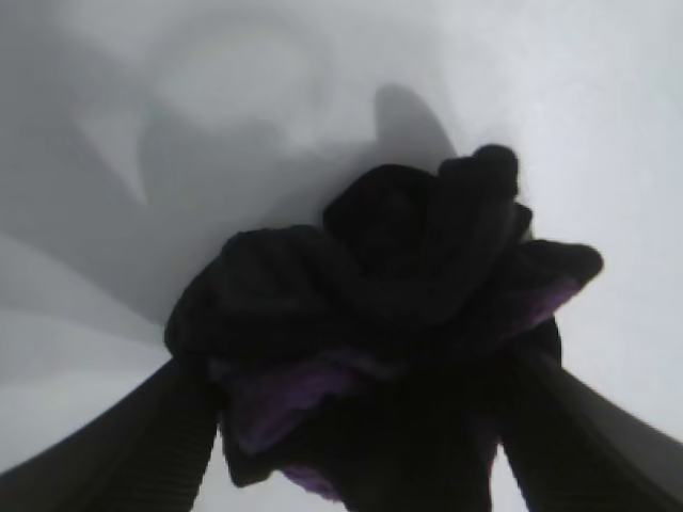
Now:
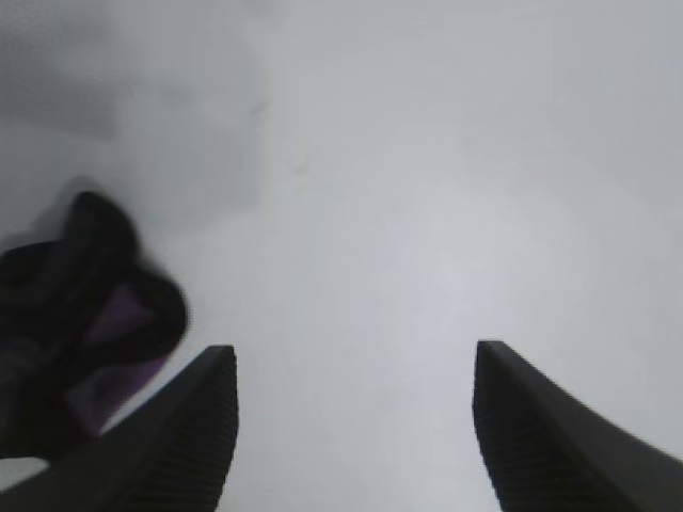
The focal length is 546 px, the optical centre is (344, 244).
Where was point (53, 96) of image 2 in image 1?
out of view
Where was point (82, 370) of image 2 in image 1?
out of view
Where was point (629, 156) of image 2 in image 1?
out of view
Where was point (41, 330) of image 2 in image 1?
out of view
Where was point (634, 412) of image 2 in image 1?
out of view
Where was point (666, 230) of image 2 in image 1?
out of view
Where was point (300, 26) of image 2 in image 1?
out of view
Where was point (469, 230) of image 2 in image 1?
out of view
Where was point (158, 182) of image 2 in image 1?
out of view
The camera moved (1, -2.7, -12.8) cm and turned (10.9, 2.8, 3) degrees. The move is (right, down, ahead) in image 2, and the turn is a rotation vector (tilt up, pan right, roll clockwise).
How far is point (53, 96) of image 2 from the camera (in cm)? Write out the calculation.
Match in image 1: out of view, so can't triangulate
Estimated depth ≈ 24.1 cm
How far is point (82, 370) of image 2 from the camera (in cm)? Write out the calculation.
Match in image 1: out of view, so can't triangulate
Estimated depth ≈ 24.6 cm
